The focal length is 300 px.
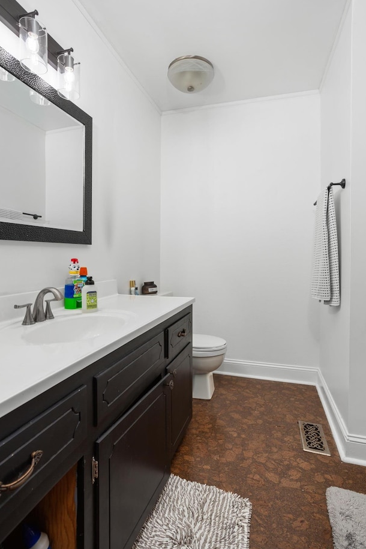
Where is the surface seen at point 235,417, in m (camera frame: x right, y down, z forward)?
(0.36, 0.97, 2.00)

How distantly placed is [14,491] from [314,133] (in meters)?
2.85

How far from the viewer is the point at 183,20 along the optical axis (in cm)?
176

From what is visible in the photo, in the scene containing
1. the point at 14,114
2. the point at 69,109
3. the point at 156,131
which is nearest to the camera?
the point at 14,114

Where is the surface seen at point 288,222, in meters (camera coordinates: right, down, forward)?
(0.91, -0.45, 2.54)

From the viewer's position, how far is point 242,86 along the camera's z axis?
95.1 inches

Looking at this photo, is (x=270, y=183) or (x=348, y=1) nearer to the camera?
(x=348, y=1)

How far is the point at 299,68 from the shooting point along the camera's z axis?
2208 millimetres

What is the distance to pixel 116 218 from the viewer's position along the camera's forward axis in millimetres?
2017

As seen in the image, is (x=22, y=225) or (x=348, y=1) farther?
(x=348, y=1)

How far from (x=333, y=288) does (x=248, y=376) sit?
49.3 inches

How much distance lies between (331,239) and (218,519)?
1590mm

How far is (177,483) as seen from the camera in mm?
1387

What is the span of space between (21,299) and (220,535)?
122cm

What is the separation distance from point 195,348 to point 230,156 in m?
1.72

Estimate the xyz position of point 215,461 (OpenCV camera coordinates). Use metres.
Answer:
(0.17, 0.99, 1.57)

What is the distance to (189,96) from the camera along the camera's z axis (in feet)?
8.35

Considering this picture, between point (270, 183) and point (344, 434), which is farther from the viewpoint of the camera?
point (270, 183)

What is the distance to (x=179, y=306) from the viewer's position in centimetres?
148

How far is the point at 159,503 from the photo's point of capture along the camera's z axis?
1271 mm

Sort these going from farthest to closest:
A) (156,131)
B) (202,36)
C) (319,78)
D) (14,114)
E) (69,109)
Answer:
1. (156,131)
2. (319,78)
3. (202,36)
4. (69,109)
5. (14,114)

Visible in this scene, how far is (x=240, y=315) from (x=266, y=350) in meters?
0.38

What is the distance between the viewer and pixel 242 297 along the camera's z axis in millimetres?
2668
